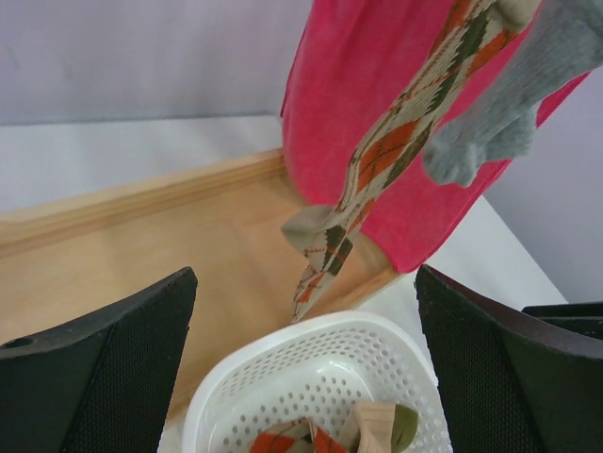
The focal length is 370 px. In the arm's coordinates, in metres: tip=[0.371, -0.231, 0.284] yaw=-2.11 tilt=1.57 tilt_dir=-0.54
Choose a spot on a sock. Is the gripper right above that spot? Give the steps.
Sock: pixel (562, 49)
Going straight down, the gripper lands at: (214, 408)
Offset right in the image ≈ 0.103 m
Offset up in the image ≈ 0.099 m
Image right, in the arm's axes = (cos(yaw), sin(yaw)) = (cos(-2.11), sin(-2.11)) = (-0.513, -0.858)
Image up, in the arm's axes = (-sin(yaw), cos(yaw)) = (0.858, -0.513)
Move = offset right × image right + offset up × image up = 0.103 × (-0.513, -0.858) + 0.099 × (0.858, -0.513) = (0.032, -0.139) m
Target = tip + move = (0.371, -0.231) + (0.032, -0.139) = (0.403, -0.370) m
Distance to move = √(0.032² + (-0.139)²) = 0.143 m
Lined up (within 0.02 m)? 0.143 ≥ 0.02, so no
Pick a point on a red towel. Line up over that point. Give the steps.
Red towel: pixel (363, 49)
Going straight down, the gripper lands at: (214, 408)
Offset right in the image ≈ 0.067 m
Offset up in the image ≈ 0.282 m
Image right, in the arm's axes = (cos(yaw), sin(yaw)) = (cos(-2.11), sin(-2.11)) = (-0.513, -0.858)
Image up, in the arm's axes = (-sin(yaw), cos(yaw)) = (0.858, -0.513)
Move = offset right × image right + offset up × image up = 0.067 × (-0.513, -0.858) + 0.282 × (0.858, -0.513) = (0.208, -0.202) m
Target = tip + move = (0.371, -0.231) + (0.208, -0.202) = (0.579, -0.433) m
Distance to move = √(0.208² + (-0.202)²) = 0.290 m
Lined up before moving (within 0.02 m)? 0.290 ≥ 0.02, so no
